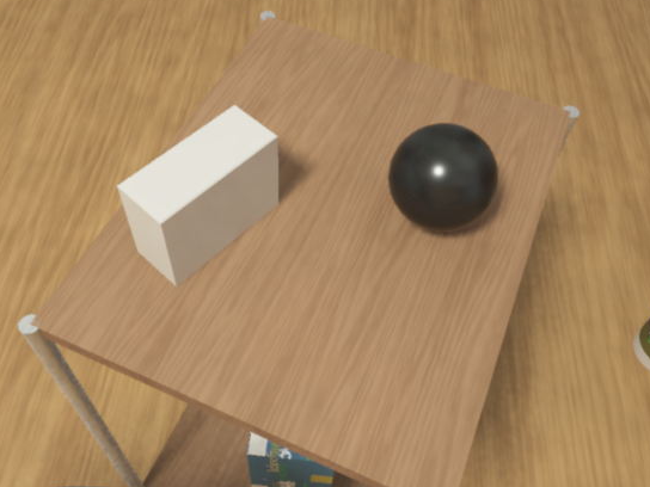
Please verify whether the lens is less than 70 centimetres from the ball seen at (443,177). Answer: yes
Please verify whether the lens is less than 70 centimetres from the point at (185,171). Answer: yes
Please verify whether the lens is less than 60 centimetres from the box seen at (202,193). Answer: yes
